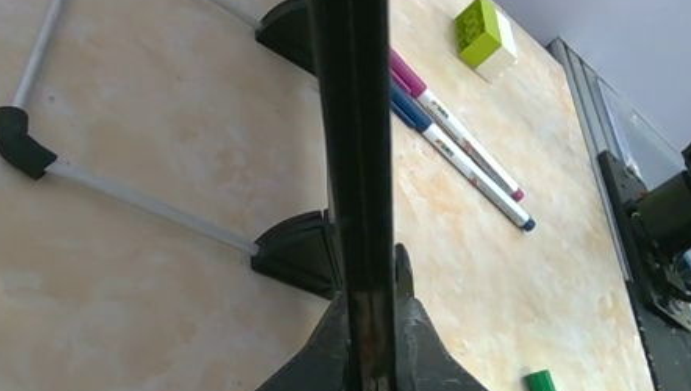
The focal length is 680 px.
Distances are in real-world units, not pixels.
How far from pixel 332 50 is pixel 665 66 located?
0.91 meters

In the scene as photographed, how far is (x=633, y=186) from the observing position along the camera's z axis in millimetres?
654

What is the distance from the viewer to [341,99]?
58 millimetres

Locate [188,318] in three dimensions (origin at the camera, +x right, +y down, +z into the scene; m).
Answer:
(-0.054, 0.042, 0.234)

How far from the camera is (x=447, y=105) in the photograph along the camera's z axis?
492 millimetres

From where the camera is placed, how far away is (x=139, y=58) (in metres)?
0.29

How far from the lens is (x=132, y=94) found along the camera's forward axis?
279 mm

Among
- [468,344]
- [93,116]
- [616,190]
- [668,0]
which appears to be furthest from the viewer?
[668,0]

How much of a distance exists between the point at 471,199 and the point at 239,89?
175 mm

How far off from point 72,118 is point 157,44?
7.1 cm

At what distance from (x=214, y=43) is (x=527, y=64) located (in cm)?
43.3

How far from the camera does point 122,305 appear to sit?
0.721 ft

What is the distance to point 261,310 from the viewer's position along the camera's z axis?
25.8cm

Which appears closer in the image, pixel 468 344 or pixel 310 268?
pixel 310 268

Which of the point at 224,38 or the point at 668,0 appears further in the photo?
the point at 668,0

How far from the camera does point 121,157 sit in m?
0.26

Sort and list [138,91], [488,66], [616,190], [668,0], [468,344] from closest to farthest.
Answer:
[138,91] < [468,344] < [488,66] < [616,190] < [668,0]

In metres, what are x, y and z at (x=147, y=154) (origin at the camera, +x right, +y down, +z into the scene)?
(-0.076, -0.016, 0.265)

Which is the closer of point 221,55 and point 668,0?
point 221,55

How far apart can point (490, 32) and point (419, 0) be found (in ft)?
0.22

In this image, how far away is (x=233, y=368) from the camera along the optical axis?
0.23 m

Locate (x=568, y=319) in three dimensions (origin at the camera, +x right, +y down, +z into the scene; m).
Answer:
(0.144, 0.080, 0.427)

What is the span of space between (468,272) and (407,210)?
0.165ft
